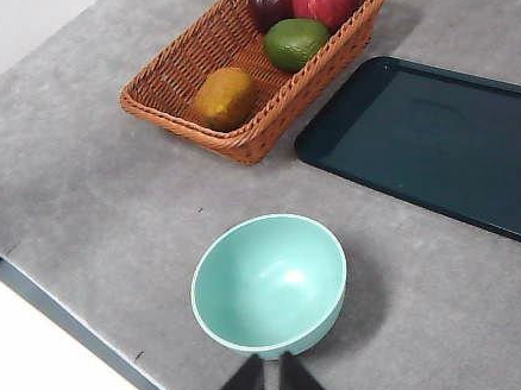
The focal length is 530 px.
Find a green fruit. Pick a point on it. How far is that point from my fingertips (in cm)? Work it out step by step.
Where the fingertips would meet: at (273, 370), depth ~ 12.3 cm
Green fruit: at (295, 41), depth ~ 56.0 cm
Ahead = object depth - fingertip depth = 56.0 - 12.3 = 43.7 cm
Right of the fingertips ~ 2.7 cm
Down from the fingertips ~ -23.9 cm
Total distance = sqrt(ahead**2 + right**2 + down**2) = sqrt(43.7**2 + 2.7**2 + (-23.9)**2) = 49.9 cm
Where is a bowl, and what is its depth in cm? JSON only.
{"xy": [268, 284], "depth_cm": 44.8}
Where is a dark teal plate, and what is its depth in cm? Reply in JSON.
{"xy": [509, 159], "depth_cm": 46.4}
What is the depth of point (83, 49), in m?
0.79
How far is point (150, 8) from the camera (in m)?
0.81
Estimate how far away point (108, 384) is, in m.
0.44
